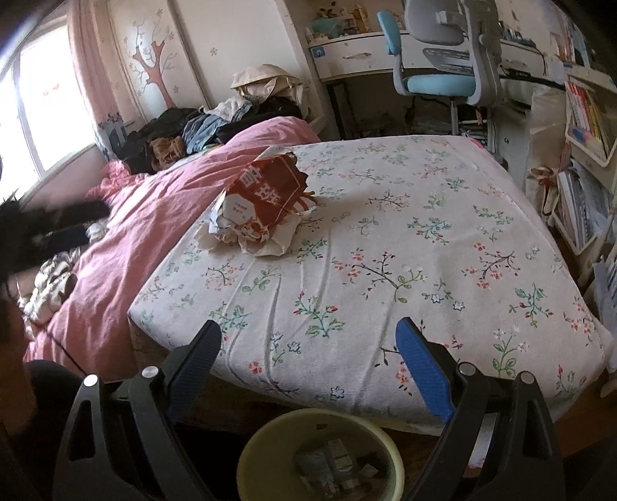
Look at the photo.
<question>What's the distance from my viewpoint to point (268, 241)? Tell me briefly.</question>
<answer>25.5 centimeters.</answer>
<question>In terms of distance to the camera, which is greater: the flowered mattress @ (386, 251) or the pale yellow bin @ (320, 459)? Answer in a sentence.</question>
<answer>The pale yellow bin is deeper.</answer>
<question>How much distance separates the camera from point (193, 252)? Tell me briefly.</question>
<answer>Looks like 30.6 centimeters.</answer>
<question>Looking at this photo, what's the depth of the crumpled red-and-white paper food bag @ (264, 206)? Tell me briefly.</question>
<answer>About 26.6 centimeters.</answer>
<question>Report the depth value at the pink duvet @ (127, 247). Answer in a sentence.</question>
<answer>That's 33.3 centimeters.</answer>
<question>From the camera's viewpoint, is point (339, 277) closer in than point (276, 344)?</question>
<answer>no</answer>
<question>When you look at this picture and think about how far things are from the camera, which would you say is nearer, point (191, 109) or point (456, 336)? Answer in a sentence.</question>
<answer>It looks like point (456, 336) is nearer.</answer>
